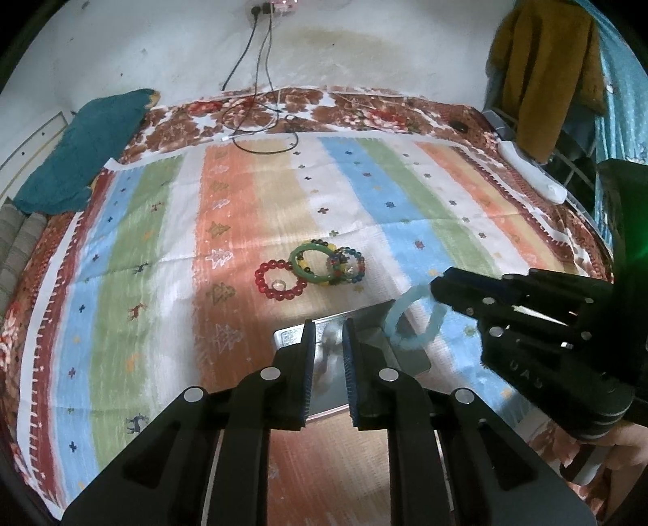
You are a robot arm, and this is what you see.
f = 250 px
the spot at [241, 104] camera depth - 73.1 cm.
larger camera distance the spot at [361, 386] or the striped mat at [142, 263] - The striped mat at [142, 263].
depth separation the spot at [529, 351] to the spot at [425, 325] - 24.2 cm.
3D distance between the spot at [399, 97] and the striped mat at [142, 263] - 114.8 cm.
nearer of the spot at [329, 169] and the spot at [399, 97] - The spot at [329, 169].
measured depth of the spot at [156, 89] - 61.6 cm.
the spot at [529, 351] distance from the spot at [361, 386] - 7.6 cm.
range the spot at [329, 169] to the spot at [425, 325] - 40.1 cm.
